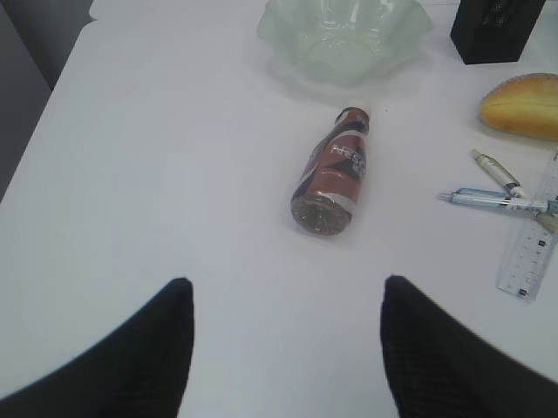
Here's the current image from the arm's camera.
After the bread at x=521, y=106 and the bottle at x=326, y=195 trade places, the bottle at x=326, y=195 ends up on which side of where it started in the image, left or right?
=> right
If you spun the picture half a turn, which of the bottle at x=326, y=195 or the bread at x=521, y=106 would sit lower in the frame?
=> the bread
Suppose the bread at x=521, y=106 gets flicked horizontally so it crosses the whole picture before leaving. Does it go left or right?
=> left
